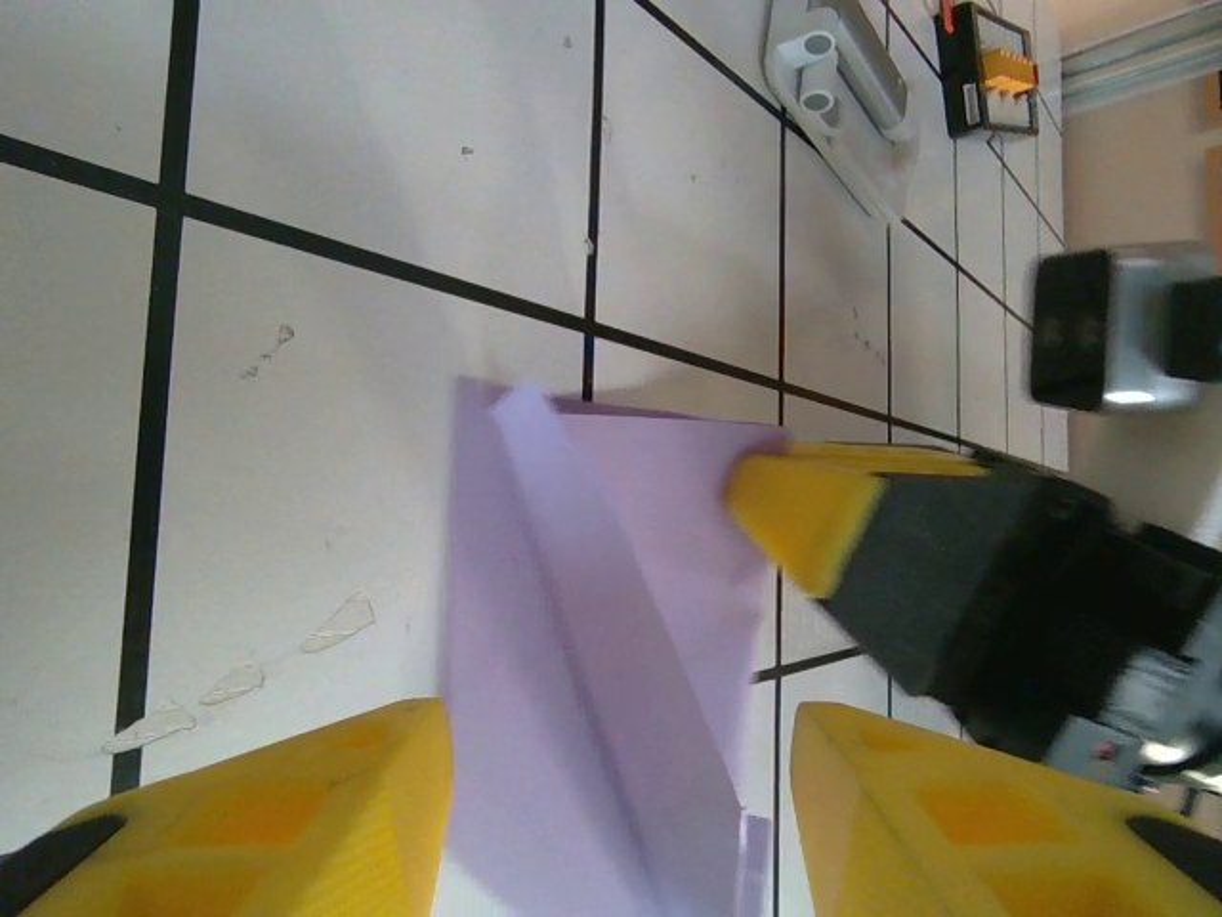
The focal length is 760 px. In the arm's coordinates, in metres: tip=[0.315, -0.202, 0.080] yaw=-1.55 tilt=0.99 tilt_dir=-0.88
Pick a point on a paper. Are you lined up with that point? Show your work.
Paper: at (608, 583)
Where the gripper would land if lowered straight down: (325, 668)
Gap right in the picture ≈ 0.078 m
Gap up in the picture ≈ 0.011 m
Picture right, in the arm's axes = (cos(yaw), sin(yaw)) = (cos(-1.55), sin(-1.55)) = (0.021, -1.000)
Picture up, in the arm's axes = (-sin(yaw), cos(yaw)) = (1.000, 0.021)
Move = gap right * picture right + gap up * picture up = 0.078 * (0.021, -1.000) + 0.011 * (1.000, 0.021) = (0.013, -0.078) m
Goal = tip + move = (0.315, -0.202) + (0.013, -0.078) = (0.328, -0.280) m
Length of the move = sqrt(0.013^2 + (-0.078)^2) = 0.079 m
Lined up (within 0.02 m)? 0.079 >= 0.02, so no
